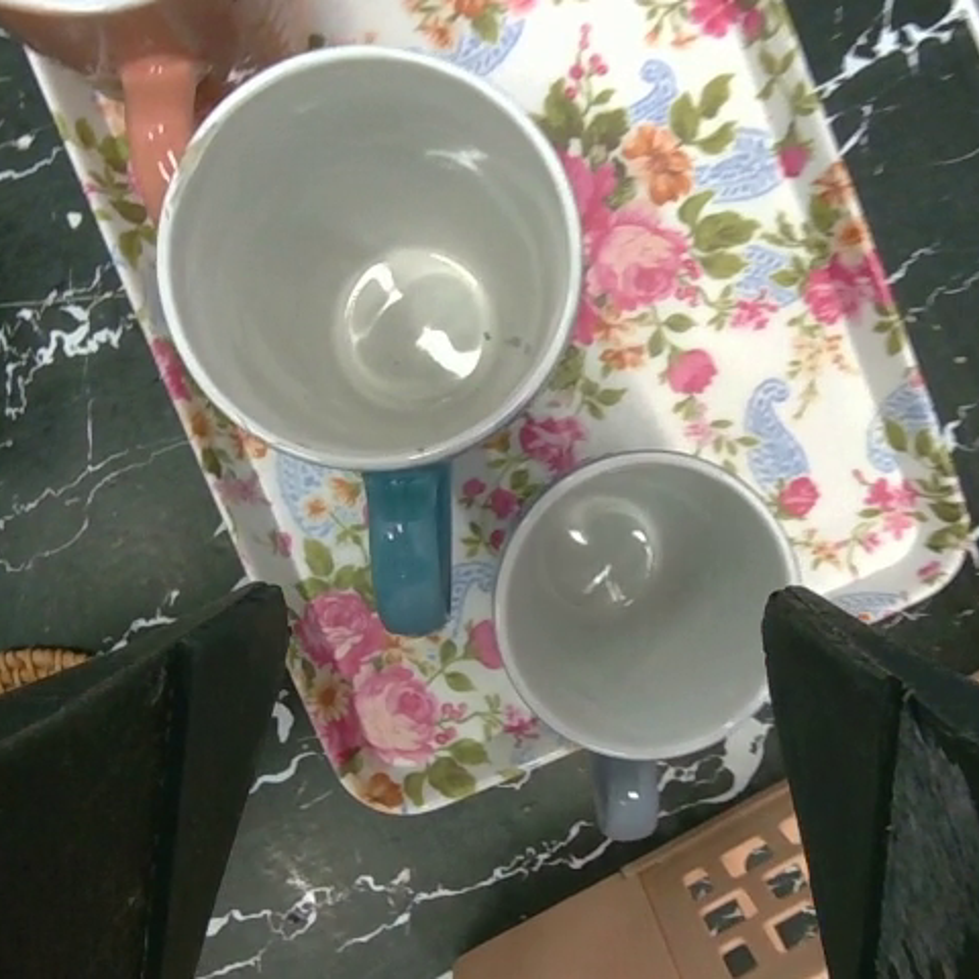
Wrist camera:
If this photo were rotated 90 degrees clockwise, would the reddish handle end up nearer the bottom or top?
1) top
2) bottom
1
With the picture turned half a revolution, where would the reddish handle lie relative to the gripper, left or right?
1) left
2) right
2
